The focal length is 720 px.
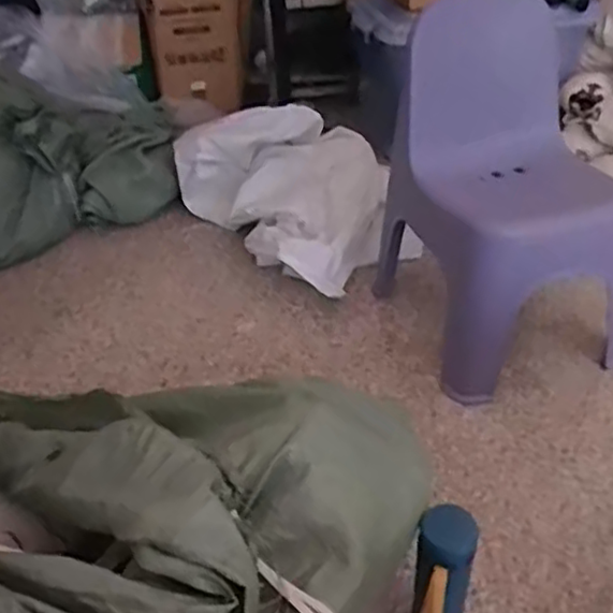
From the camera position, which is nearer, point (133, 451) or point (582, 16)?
point (133, 451)

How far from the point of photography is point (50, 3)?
1671mm

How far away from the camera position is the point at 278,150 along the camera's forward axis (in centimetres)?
159.0

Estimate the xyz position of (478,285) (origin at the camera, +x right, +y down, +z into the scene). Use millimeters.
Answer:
(282, -35, 1189)

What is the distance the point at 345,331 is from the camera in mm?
1340

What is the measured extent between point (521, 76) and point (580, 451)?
0.599 metres

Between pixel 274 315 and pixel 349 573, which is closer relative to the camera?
pixel 349 573

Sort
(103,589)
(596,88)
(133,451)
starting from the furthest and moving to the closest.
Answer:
(596,88), (133,451), (103,589)

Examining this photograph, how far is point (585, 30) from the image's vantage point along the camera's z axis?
5.721 ft

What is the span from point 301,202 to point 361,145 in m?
0.197

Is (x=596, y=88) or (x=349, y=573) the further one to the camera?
(x=596, y=88)

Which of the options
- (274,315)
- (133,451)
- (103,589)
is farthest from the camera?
(274,315)

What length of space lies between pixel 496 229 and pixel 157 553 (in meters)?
0.788

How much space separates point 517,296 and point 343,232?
41.5cm

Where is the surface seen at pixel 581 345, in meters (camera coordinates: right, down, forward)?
(0.527, 0.074, 1.392)

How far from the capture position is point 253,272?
1496mm

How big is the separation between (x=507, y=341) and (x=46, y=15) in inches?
49.94

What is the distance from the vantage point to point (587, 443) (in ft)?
3.706

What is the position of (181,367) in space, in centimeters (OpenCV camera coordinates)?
(-21.7, 10.7, 125.9)

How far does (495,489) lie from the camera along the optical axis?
3.528 feet

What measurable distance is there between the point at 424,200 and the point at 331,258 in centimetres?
21.5

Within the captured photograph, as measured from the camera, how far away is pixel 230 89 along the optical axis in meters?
1.844

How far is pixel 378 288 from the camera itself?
1386 mm
